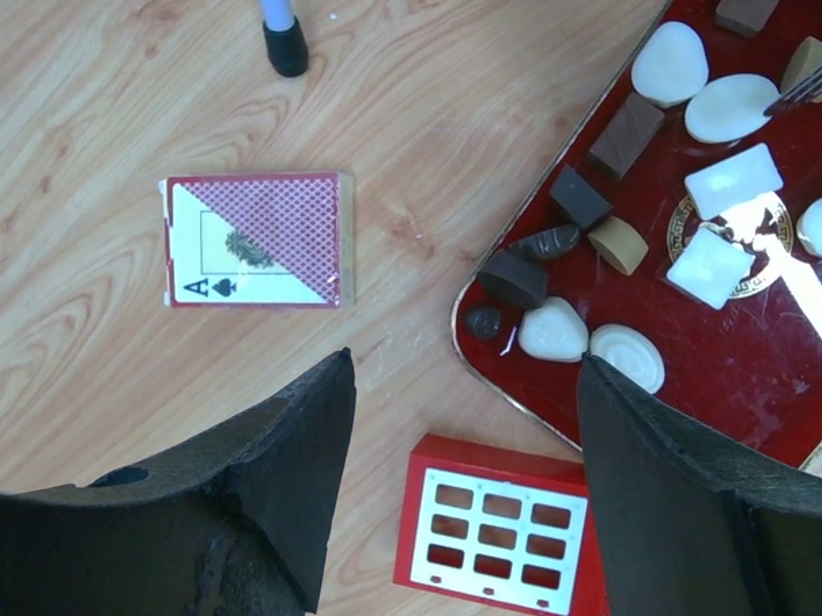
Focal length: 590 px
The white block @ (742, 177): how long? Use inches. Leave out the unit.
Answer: 1.5
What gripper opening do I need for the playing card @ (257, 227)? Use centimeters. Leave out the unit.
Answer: 6.3
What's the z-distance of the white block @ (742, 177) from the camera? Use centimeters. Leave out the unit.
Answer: 25.2
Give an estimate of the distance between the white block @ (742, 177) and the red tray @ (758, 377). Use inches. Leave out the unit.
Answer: 3.6
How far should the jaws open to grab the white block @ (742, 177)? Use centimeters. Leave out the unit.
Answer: 1.9
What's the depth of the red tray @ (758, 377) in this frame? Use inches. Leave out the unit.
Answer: 10.7
